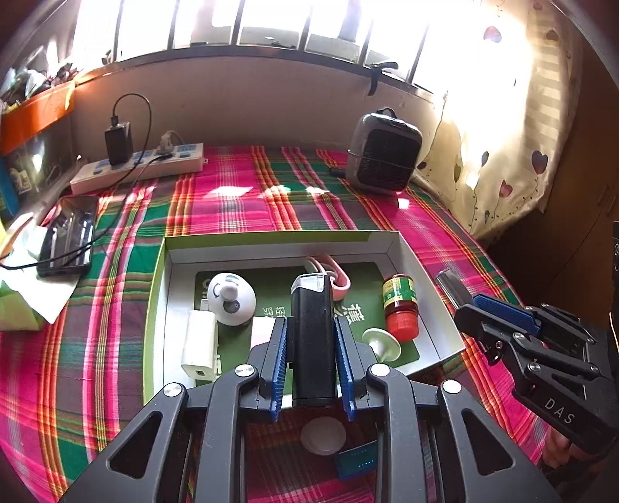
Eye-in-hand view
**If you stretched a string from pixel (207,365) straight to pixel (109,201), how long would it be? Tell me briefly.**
Estimated: 308 millimetres.

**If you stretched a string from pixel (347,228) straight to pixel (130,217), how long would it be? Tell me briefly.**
Estimated: 284 millimetres.

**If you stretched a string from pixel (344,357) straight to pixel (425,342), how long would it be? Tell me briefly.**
Estimated: 153 millimetres.

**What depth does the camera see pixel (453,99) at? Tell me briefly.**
Somewhere near 407 millimetres.

